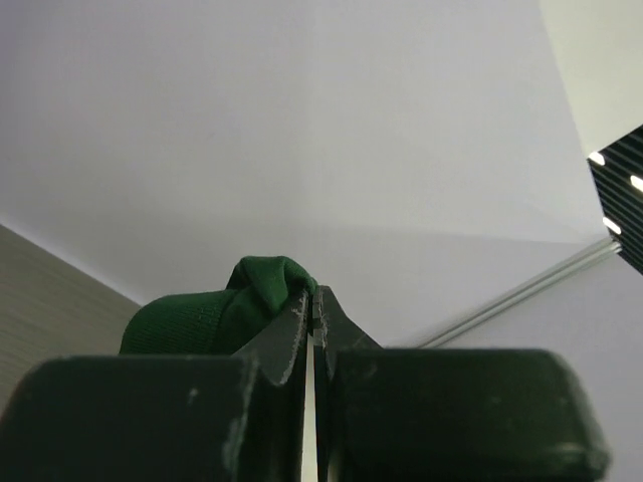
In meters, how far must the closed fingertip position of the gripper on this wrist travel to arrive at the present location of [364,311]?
0.850

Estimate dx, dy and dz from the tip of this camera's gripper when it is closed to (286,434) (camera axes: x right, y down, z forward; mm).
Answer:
(-2, 10, -91)

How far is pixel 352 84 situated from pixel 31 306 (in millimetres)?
635

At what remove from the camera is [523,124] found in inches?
28.40

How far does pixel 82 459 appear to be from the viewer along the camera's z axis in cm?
2.9

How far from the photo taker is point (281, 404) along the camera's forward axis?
49 millimetres

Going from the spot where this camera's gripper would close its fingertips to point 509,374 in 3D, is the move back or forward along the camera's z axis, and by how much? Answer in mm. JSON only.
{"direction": "back", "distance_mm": 116}

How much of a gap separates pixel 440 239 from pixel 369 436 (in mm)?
877

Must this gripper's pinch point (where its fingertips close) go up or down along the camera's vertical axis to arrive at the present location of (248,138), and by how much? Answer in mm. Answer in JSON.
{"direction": "up", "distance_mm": 196}

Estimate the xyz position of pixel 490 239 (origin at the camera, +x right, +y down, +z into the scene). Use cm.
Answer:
(38.1, -0.8, 89.1)

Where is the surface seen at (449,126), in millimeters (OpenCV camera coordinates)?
(228, -210, 704)

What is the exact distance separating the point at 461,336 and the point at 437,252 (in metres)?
0.293

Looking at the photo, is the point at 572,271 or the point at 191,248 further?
the point at 572,271

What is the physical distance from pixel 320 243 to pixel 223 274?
0.219 metres

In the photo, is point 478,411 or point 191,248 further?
point 191,248

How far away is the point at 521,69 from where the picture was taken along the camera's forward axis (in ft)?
2.159

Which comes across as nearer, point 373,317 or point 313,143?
point 313,143

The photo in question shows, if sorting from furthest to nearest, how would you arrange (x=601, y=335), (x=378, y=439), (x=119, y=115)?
(x=601, y=335), (x=119, y=115), (x=378, y=439)

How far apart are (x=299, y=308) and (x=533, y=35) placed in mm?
712

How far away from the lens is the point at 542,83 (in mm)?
678

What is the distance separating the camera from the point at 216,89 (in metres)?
0.611

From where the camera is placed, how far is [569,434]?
0.030 m

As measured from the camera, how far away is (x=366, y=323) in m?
1.010

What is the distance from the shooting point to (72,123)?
1.997 feet

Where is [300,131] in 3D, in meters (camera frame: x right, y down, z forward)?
(-0.037, -0.191, 0.672)

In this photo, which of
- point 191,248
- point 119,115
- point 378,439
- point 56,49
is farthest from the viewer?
point 191,248

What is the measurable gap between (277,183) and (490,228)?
0.484 metres
